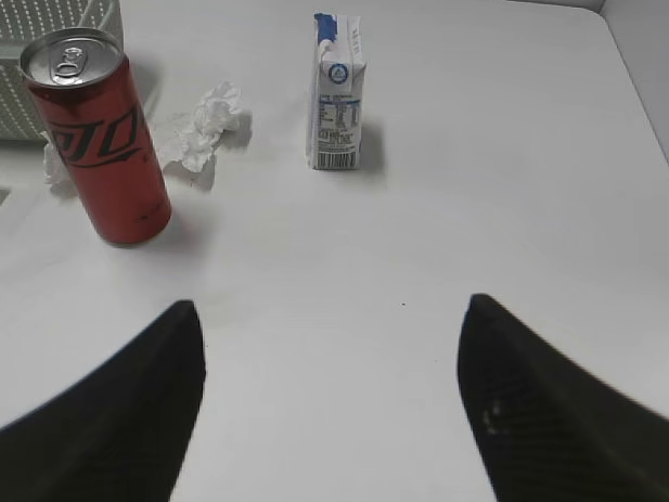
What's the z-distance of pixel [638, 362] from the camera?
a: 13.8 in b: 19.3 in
a: 13.8 in
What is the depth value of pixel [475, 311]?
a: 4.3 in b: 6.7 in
a: 4.3 in
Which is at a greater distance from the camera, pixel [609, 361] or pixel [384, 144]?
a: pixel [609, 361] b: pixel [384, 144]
b: pixel [384, 144]
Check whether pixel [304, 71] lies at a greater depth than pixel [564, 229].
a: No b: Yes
b: Yes
